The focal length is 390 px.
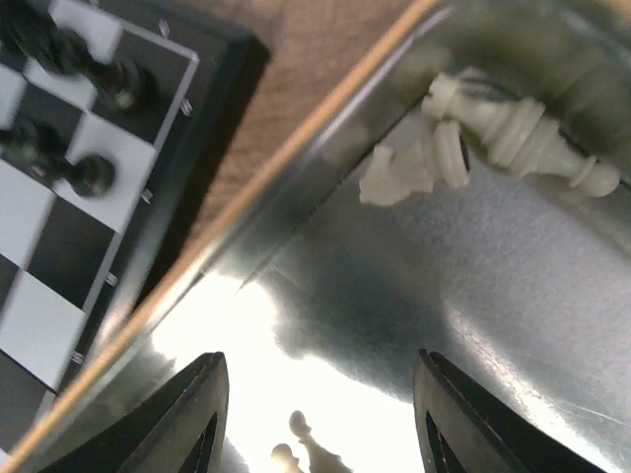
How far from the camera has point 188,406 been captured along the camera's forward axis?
2.80 inches

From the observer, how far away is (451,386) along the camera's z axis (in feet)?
0.241

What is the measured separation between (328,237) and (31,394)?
0.124 metres

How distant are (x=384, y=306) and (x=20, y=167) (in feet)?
0.464

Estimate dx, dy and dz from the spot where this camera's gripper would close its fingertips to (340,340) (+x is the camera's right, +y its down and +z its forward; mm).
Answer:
(7, -1, 28)

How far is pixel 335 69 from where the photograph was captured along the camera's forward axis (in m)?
0.128

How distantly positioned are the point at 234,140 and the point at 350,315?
0.073m

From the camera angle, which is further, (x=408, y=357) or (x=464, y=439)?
(x=408, y=357)

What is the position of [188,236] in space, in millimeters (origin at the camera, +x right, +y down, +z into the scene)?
(-46, 0, 140)

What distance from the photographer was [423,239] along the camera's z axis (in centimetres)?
11.7

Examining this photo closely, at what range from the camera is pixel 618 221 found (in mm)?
104

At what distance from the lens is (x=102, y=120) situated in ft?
0.434

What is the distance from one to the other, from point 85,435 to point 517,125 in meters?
0.152

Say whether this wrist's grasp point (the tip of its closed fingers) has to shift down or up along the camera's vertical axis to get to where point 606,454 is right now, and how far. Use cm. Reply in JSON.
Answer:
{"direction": "down", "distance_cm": 2.6}

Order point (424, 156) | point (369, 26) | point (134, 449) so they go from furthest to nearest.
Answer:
point (369, 26) → point (424, 156) → point (134, 449)

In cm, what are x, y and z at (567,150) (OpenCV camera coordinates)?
(6.4, -2.2, 9.6)

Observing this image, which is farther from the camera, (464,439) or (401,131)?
(401,131)

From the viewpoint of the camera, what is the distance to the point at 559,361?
108mm

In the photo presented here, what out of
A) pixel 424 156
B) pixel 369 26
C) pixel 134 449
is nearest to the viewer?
pixel 134 449

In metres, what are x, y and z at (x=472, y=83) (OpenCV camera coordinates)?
(0.046, -0.045, 0.111)

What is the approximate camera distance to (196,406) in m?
0.076

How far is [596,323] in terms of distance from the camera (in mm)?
106

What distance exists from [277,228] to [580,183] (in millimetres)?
81

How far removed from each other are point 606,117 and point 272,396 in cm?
12.3

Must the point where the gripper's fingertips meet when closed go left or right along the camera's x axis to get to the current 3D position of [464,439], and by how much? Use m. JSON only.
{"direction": "right", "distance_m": 0.025}

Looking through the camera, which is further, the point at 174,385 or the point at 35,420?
the point at 35,420

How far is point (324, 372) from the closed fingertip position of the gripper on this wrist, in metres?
0.031
